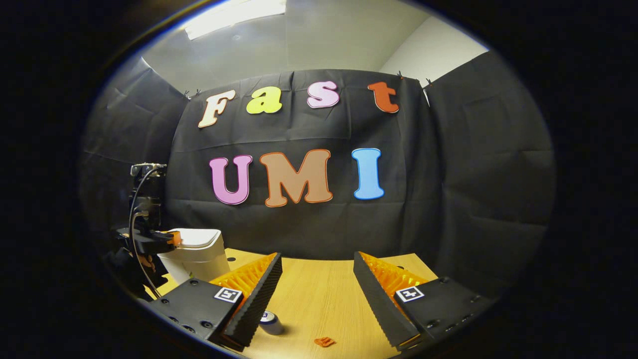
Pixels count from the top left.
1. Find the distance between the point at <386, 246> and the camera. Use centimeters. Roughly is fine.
About 78 centimeters from the camera.
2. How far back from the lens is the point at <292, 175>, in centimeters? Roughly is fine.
Close to 81 centimeters.
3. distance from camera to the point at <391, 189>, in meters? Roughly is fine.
0.77 meters, roughly.
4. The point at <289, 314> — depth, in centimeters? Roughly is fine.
It's roughly 37 centimeters from the lens.
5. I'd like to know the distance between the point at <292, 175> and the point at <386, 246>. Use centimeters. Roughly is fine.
I'd say 65 centimeters.
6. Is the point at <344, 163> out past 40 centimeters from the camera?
Yes
